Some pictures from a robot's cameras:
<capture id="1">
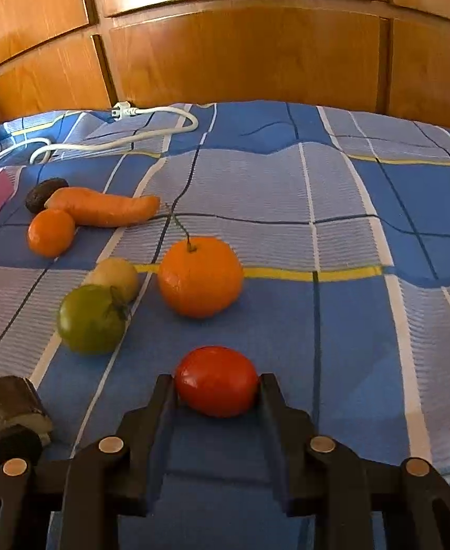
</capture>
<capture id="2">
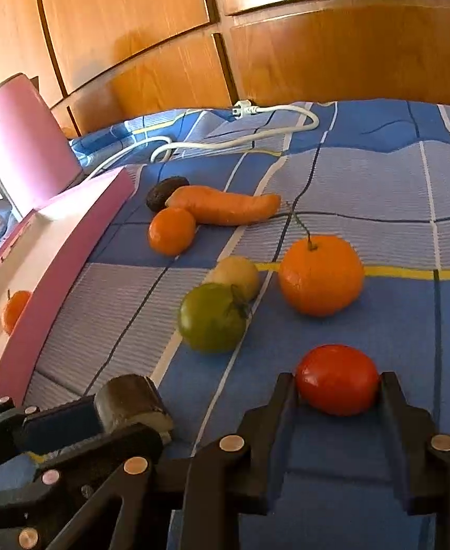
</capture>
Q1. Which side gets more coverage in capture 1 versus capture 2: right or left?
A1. right

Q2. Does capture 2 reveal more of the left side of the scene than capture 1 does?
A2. yes

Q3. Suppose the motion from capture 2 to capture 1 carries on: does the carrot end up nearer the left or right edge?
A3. left

